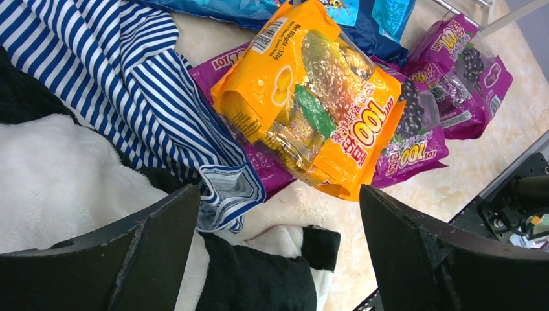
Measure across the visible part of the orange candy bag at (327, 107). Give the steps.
True span ≈ 15.8 cm
Edges: (251, 43), (380, 152)
Apparent span = √((380 − 251)² + (152 − 43)²) = 169 px
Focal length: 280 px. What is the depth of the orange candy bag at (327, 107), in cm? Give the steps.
Depth = focal length × true span ÷ apparent span = 280 × 15.8 ÷ 169 = 26.2 cm
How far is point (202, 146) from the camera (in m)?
0.278
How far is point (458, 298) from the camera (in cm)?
6.9
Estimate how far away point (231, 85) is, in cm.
22.1
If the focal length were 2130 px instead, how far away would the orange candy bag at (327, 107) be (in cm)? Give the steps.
Depth = focal length × true span ÷ apparent span = 2130 × 15.8 ÷ 169 = 199.1 cm
